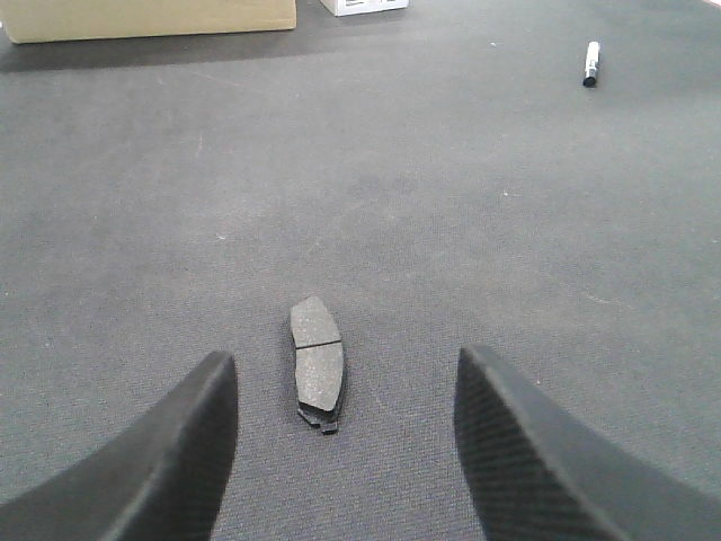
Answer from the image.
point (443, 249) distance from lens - 0.489m
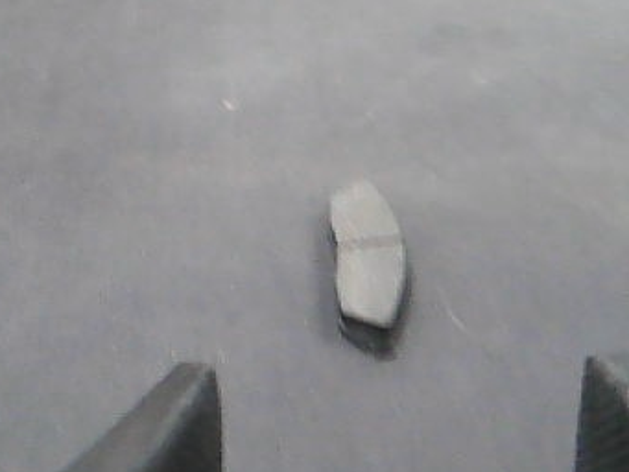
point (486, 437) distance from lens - 0.374m
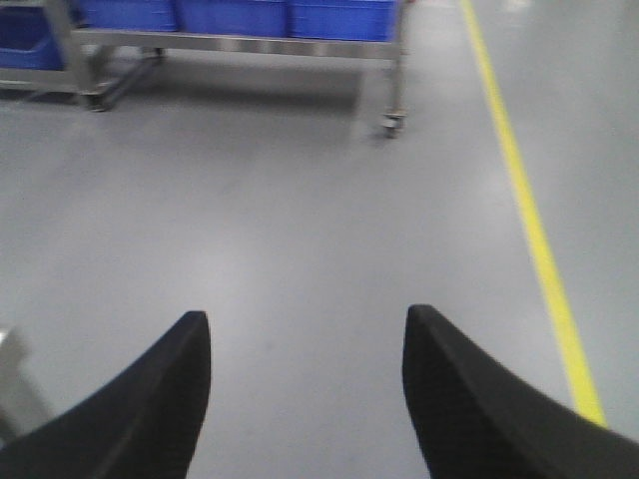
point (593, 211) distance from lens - 1.858m
